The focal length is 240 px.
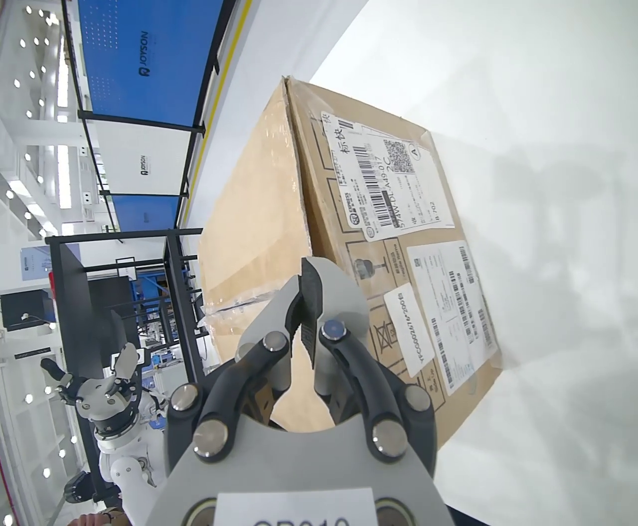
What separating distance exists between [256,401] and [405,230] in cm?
14.5

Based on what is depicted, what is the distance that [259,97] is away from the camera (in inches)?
65.44

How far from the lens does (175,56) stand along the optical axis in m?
1.81

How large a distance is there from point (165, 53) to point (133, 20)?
0.953ft

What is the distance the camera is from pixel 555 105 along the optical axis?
155mm

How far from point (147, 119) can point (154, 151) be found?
0.42 m

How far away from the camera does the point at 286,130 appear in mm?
137

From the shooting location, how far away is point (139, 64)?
1.77 meters

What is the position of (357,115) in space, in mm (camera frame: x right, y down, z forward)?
(31, -108, 170)

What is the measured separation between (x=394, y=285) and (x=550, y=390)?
17.1 centimetres

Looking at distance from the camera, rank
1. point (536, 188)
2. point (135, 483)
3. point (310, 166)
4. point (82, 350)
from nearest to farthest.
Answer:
point (310, 166) < point (536, 188) < point (135, 483) < point (82, 350)

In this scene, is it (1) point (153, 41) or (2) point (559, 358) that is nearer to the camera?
(2) point (559, 358)

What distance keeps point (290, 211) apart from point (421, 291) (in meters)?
0.11

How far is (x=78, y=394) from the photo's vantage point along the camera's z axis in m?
0.35

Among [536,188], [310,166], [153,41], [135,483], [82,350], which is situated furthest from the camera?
[153,41]

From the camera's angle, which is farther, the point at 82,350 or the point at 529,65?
the point at 82,350

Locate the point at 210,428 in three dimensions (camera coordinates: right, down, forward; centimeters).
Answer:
(-2.5, 3.9, 5.7)

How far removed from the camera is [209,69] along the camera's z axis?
1.99 metres

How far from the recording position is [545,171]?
16.9 centimetres

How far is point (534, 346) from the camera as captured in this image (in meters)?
0.19

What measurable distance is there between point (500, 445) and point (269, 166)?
31.8cm

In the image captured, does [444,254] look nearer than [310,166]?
No

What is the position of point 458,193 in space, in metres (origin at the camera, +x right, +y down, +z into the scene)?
(0.134, -0.066, 0.221)
